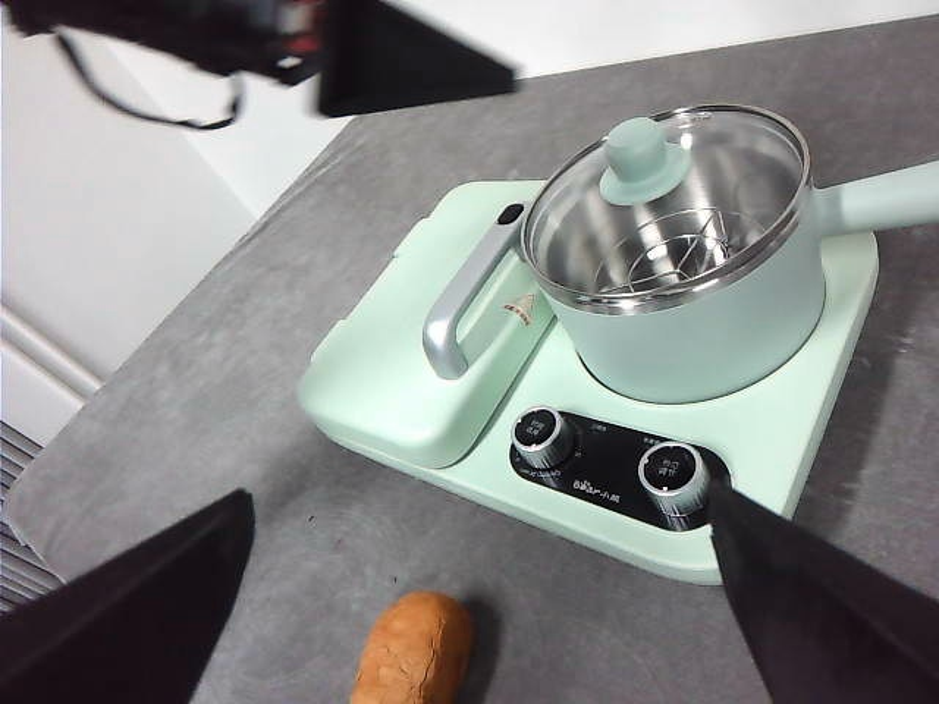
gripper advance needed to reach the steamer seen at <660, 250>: 279 mm
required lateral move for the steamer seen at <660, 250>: right
